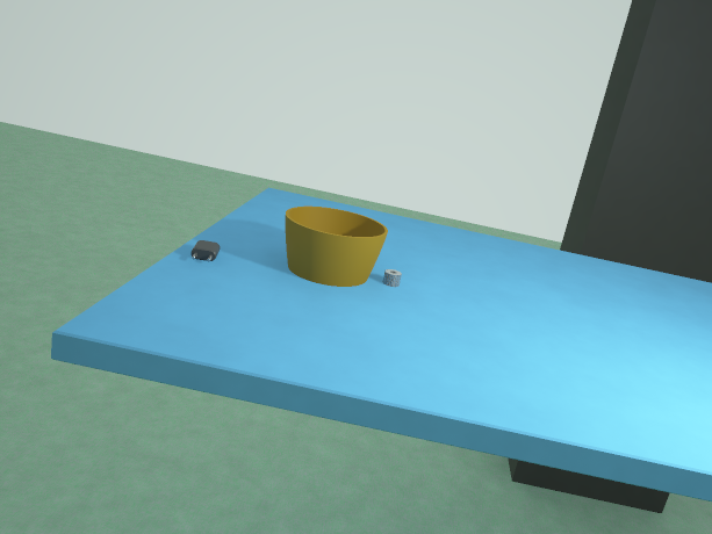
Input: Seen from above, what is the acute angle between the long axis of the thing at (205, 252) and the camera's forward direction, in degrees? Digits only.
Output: 6
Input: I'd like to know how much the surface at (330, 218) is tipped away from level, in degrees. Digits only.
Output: 81
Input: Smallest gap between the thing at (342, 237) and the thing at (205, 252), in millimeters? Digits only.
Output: 88
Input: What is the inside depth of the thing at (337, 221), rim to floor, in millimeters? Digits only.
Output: 70
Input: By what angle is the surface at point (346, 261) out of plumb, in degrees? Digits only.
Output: 12
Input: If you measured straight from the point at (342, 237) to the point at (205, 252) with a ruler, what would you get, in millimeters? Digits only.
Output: 181
